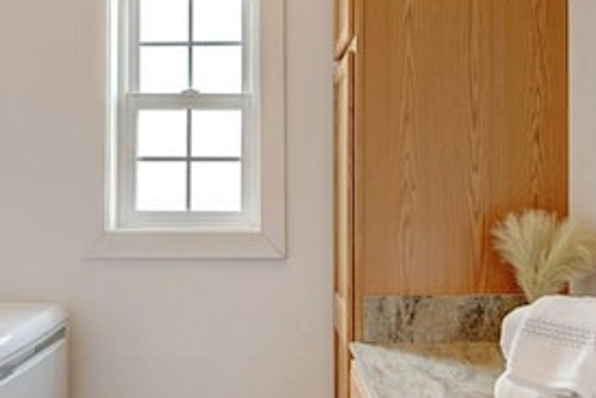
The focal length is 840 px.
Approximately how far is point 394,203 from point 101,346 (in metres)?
1.03

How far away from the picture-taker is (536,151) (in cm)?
217

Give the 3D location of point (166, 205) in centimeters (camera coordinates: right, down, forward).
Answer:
(-43, 2, 268)

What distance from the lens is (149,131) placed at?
106 inches

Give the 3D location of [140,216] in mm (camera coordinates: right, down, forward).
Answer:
(-509, 56, 2662)

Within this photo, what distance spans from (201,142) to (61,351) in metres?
0.81

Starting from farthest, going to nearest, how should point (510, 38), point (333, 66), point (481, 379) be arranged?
point (333, 66), point (510, 38), point (481, 379)

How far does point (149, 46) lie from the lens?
2.70m

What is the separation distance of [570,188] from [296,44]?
2.94ft

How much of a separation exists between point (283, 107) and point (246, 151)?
214 millimetres

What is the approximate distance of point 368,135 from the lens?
6.90 ft

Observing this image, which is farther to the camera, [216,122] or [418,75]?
[216,122]

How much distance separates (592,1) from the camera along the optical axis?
2032 mm

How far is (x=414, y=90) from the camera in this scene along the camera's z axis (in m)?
2.11

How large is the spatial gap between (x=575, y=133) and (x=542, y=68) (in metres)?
0.17

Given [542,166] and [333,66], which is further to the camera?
[333,66]

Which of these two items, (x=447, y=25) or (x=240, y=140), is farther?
(x=240, y=140)

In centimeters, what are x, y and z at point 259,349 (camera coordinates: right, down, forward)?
(-12, 46, 259)

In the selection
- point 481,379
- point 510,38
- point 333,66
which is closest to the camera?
point 481,379

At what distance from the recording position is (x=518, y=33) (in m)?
2.16

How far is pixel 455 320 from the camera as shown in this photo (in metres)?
2.16

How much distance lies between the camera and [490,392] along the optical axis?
1697 millimetres

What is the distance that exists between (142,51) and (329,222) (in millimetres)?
821
